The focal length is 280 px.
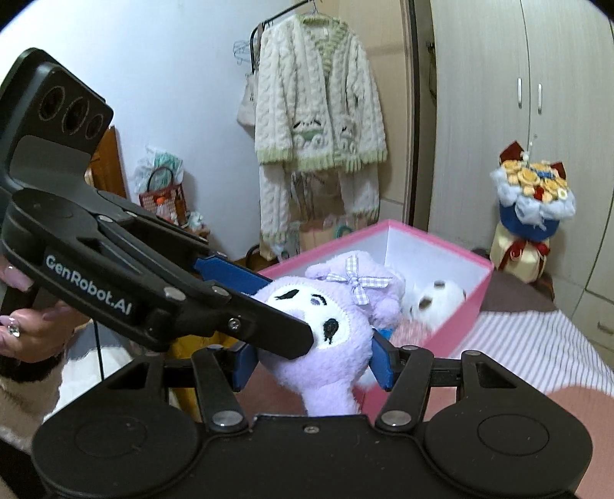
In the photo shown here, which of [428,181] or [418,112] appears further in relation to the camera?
[428,181]

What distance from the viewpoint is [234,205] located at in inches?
63.58

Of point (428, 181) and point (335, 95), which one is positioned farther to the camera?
point (428, 181)

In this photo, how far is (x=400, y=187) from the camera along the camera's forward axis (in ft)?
4.085

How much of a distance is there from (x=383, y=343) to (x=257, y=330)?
54 millimetres

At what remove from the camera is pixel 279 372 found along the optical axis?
5.27 inches

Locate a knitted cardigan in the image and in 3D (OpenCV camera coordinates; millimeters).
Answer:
[318, 115], at (29, -575, 947)

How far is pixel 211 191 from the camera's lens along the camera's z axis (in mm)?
1490

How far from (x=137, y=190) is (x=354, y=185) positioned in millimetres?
1058

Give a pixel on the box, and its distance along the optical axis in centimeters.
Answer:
(462, 281), 40.1 centimeters

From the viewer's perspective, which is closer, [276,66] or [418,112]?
[418,112]

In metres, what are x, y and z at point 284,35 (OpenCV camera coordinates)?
(-0.095, -0.848, 0.766)

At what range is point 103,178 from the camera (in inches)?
42.39

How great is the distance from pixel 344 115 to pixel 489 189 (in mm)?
632

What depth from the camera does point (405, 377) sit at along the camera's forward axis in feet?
0.256

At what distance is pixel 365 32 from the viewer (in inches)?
37.86

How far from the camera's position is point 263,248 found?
1718 millimetres

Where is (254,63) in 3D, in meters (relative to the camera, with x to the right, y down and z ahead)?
(-0.294, -1.091, 1.191)

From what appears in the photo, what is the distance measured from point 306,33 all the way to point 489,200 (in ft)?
3.019
